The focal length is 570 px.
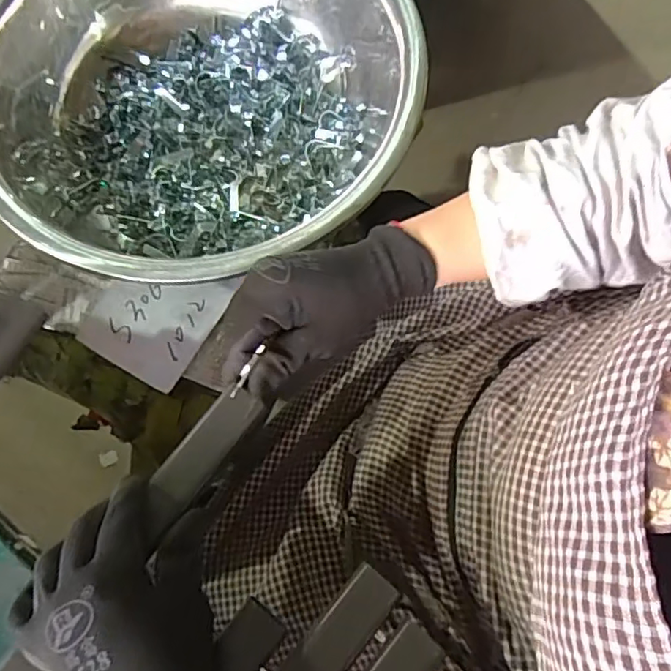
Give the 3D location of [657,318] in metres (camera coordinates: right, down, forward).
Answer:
(0.132, -0.007, 0.239)

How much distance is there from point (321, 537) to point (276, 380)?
204 millimetres

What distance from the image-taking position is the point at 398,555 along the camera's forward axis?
452mm

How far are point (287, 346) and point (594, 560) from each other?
7.94 inches

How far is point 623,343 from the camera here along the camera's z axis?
0.25 meters

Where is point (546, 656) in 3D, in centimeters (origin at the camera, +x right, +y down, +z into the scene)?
(8.7, 13.2, 23.8)

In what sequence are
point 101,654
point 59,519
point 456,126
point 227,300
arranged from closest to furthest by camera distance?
point 101,654 → point 227,300 → point 59,519 → point 456,126

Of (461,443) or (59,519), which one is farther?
(59,519)

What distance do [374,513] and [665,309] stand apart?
0.997ft

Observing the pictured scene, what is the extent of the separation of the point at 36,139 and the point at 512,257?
0.46 m

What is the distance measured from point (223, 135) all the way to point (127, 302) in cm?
19.2

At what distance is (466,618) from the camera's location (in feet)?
1.37

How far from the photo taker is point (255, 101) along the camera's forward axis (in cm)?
56.0

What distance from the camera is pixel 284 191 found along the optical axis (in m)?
0.55

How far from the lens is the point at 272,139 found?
55.9 cm

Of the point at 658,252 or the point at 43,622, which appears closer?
the point at 43,622

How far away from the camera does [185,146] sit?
1.806 feet

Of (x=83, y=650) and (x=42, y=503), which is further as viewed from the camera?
(x=42, y=503)

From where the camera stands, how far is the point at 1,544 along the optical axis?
1.102ft

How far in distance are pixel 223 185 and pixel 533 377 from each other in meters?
0.34

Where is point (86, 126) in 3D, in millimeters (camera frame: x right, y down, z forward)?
(-241, -202, 542)

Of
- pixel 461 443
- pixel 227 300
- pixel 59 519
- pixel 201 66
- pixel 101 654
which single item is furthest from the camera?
pixel 59 519

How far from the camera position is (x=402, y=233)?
367 millimetres
